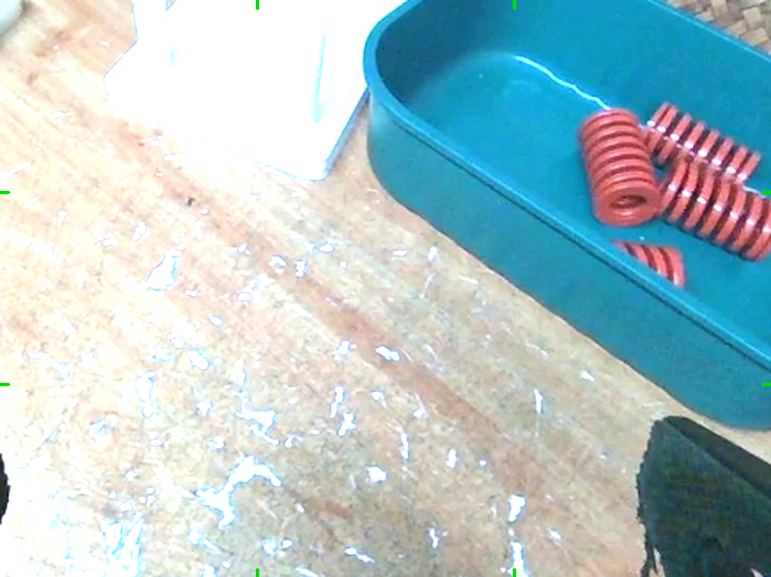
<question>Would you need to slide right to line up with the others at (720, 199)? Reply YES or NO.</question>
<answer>YES</answer>
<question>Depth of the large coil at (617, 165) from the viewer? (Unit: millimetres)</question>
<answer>318</answer>
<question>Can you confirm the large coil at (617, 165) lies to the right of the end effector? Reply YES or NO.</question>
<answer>YES</answer>
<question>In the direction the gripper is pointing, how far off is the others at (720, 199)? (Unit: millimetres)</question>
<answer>214</answer>
